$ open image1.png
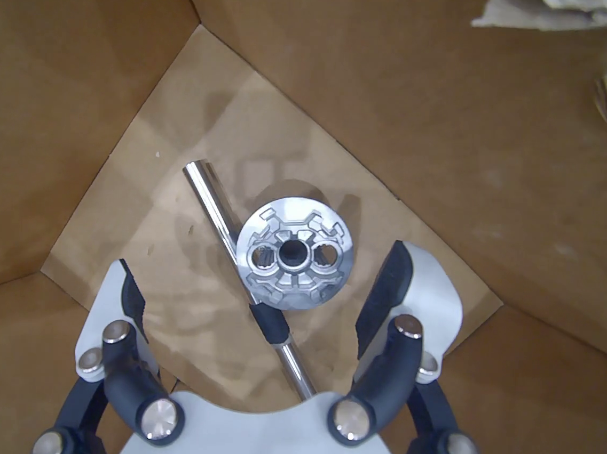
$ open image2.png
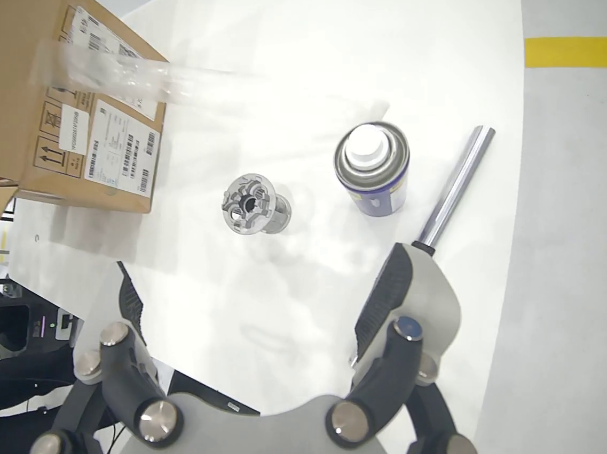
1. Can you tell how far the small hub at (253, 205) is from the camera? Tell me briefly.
About 240 mm from the camera.
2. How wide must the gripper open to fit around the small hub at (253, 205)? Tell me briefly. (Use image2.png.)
72 mm wide.
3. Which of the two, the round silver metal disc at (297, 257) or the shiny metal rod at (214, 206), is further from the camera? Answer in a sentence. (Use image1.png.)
That would be the shiny metal rod.
